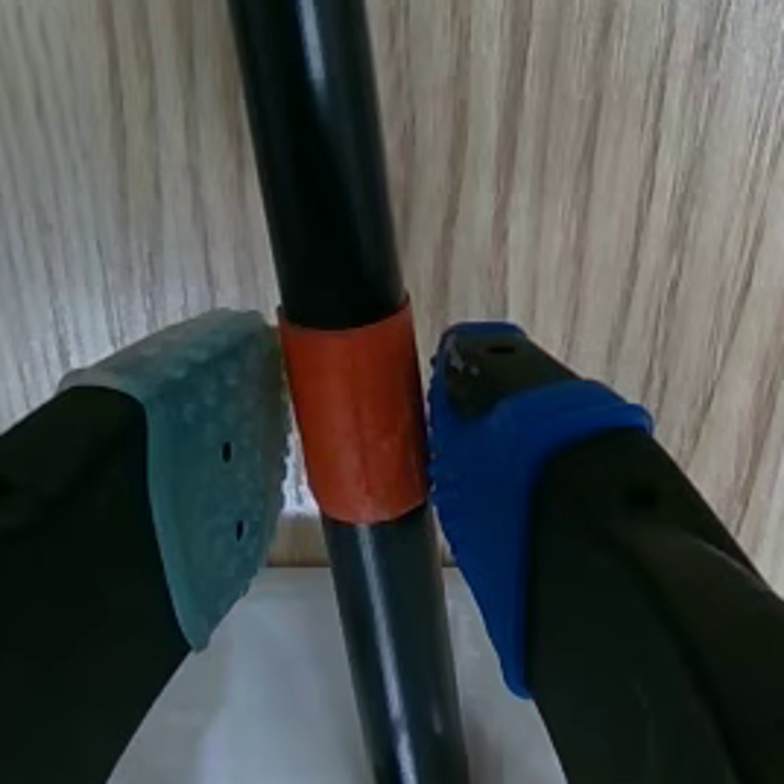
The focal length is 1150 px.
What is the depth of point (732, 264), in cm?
13.3
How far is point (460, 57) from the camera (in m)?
0.119
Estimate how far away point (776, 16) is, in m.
0.117
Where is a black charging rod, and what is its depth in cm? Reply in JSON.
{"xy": [276, 16], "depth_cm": 9.1}
